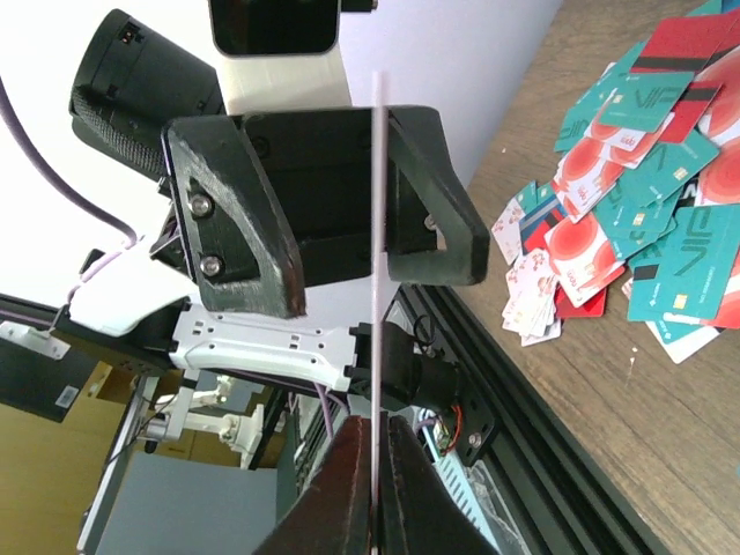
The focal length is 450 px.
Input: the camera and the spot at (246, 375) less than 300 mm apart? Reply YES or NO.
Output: NO
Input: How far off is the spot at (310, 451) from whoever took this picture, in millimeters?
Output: I'd estimate 1002 mm.
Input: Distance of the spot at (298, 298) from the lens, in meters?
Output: 0.102 m from the camera.
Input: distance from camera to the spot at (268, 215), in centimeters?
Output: I'd estimate 11.0 cm.
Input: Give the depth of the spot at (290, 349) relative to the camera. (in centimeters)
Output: Depth: 48.7 cm.
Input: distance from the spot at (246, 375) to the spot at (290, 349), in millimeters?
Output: Straight line: 101 mm.
